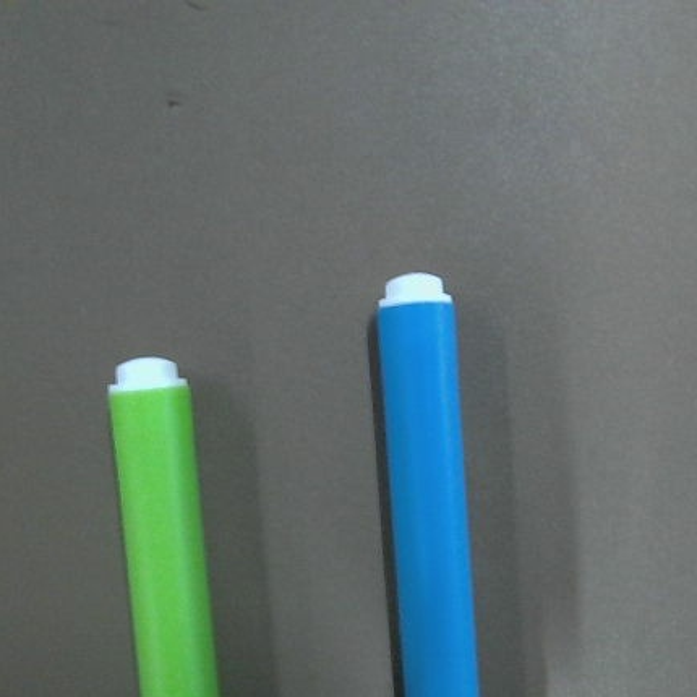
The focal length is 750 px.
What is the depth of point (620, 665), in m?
0.17
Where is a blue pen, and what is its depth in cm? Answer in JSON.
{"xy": [425, 517], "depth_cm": 15.1}
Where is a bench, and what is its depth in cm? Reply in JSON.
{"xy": [676, 242], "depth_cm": 16.8}
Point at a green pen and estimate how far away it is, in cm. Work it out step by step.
Location: (167, 569)
Endpoints: (127, 573), (204, 565)
Size in pixels = √((204 − 127)² + (573 − 565)²) = 77 px
Actual size ≈ 1.6 cm
Depth = focal length × actual size / size in pixels = 750 × 1.6 / 77 = 15.6 cm
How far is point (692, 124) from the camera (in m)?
0.17
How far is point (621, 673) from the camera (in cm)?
16.9
